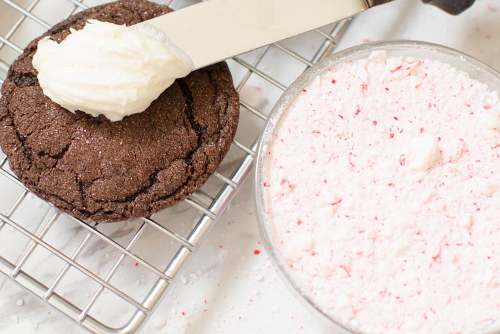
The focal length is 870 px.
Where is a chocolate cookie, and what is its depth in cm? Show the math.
Pixel: (122, 145)
Endpoints: (0, 139), (233, 131)
Size in the image = √((233 − 0)² + (139 − 131)²) = 233 px
Real size ≈ 7.5 cm
Distance = focal length × real size ÷ size in the image = 870 × 7.5 ÷ 233 = 28.0 cm
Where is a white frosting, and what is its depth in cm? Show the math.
Pixel: (107, 69)
Endpoints: (37, 70), (192, 68)
Size in the image = √((192 − 37)² + (70 − 68)²) = 155 px
Real size ≈ 4.8 cm
Distance = focal length × real size ÷ size in the image = 870 × 4.8 ÷ 155 = 26.9 cm
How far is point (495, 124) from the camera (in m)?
0.27
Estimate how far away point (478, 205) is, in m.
0.27
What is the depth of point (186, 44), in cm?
27.7
